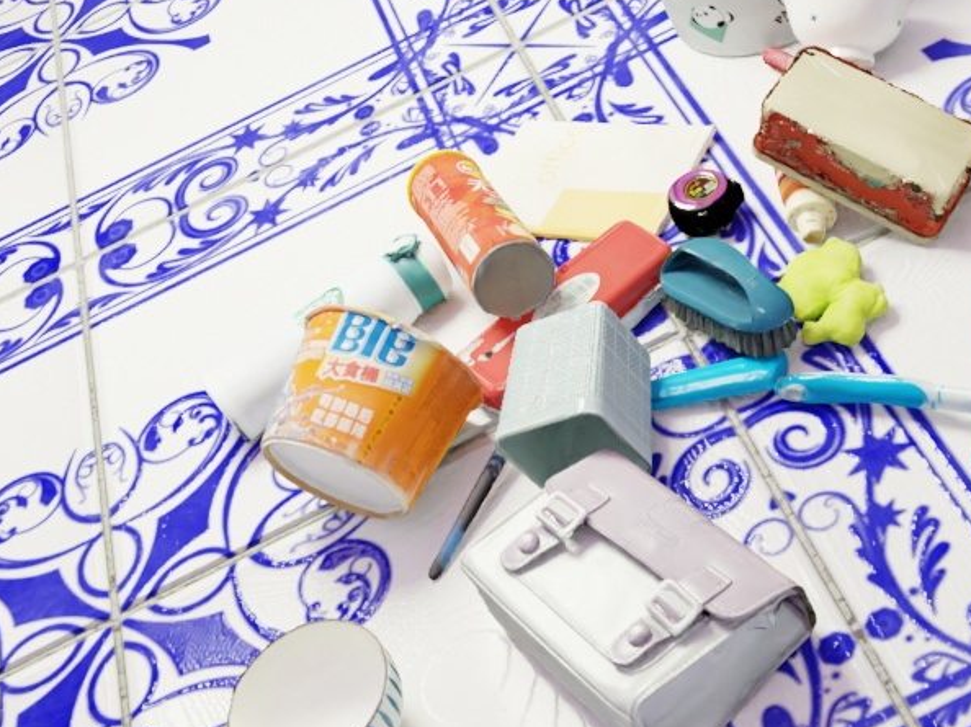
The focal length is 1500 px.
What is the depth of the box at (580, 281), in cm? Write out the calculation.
Edge pixels: (481, 390), (668, 244)
Physical span parallel to the image plane ≈ 19.3 cm
Span in the image = √((668 - 481)² + (390 - 244)²) = 237 px
Distance from the camera = focal length × physical span / span in the image = 1500 × 19.3 / 237 = 122.2 cm
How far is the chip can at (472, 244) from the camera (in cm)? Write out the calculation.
Edge pixels: (419, 161), (535, 309)
Physical span parallel to the image plane ≈ 15.8 cm
Span in the image = √((535 - 419)² + (309 - 161)²) = 188 px
Distance from the camera = focal length × physical span / span in the image = 1500 × 15.8 / 188 = 126.1 cm
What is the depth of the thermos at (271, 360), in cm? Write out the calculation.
Edge pixels: (224, 416), (439, 257)
Physical span parallel to the image plane ≈ 22.7 cm
Span in the image = √((439 - 224)² + (416 - 257)²) = 267 px
Distance from the camera = focal length × physical span / span in the image = 1500 × 22.7 / 267 = 127.5 cm
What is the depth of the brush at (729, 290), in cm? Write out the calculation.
Edge pixels: (668, 256), (793, 342)
Physical span parallel to the image plane ≈ 11.6 cm
Span in the image = √((793 - 668)² + (342 - 256)²) = 152 px
Distance from the camera = focal length × physical span / span in the image = 1500 × 11.6 / 152 = 114.5 cm
